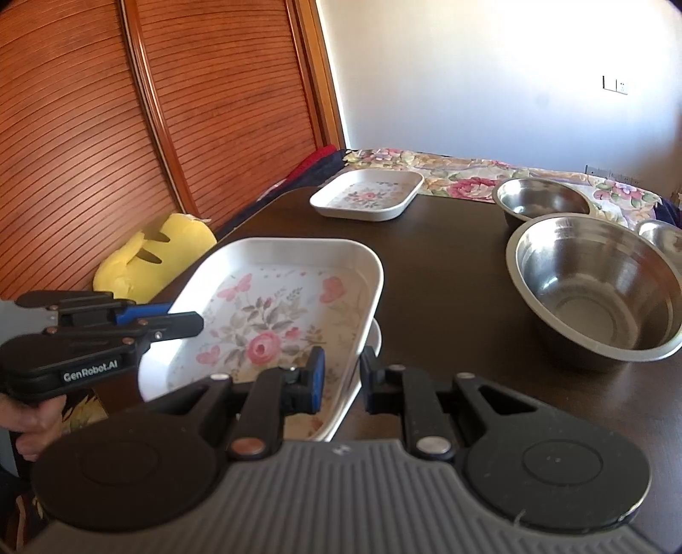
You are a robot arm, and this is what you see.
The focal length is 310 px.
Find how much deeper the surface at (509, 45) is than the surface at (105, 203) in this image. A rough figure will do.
Around 620 millimeters.
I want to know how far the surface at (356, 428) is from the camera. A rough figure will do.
Around 190 millimeters.
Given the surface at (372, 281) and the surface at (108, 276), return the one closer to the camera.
The surface at (372, 281).
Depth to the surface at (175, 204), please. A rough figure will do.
Around 815 millimeters.
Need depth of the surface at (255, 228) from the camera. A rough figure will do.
Around 440 millimeters.
